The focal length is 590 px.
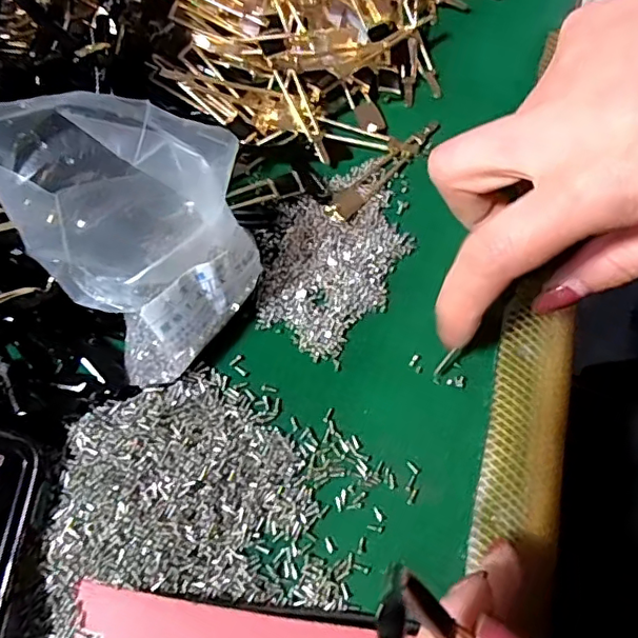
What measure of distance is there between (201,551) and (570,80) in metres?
0.20

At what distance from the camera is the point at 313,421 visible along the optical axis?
223 mm

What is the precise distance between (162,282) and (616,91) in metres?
0.15

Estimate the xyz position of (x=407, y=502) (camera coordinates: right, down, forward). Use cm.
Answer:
(3.2, 6.6, 21.4)

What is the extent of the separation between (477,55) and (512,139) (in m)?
0.11

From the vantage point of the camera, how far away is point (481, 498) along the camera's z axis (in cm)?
21.3

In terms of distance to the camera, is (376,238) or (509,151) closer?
(509,151)

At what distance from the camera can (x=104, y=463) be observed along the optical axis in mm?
203

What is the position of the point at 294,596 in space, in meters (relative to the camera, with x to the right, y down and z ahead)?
(-0.008, 0.095, 0.202)

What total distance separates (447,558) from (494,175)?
0.438ft

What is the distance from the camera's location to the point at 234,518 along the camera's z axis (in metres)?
0.21

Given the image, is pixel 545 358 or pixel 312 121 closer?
pixel 545 358

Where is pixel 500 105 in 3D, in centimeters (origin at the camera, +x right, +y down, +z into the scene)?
(8.3, -9.8, 27.3)

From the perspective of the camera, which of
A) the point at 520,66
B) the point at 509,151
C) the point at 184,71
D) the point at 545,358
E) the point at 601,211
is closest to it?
the point at 601,211

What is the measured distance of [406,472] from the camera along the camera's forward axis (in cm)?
21.8

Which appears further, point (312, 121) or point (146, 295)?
point (312, 121)

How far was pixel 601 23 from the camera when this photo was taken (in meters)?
0.19

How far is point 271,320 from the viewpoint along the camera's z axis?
23.5cm

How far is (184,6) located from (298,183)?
9.7cm

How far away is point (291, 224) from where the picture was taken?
0.25m

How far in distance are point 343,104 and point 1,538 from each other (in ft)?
0.71

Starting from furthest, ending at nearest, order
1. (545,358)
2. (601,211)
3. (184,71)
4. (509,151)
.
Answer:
(184,71), (545,358), (509,151), (601,211)

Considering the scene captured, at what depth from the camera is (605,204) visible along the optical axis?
0.570ft
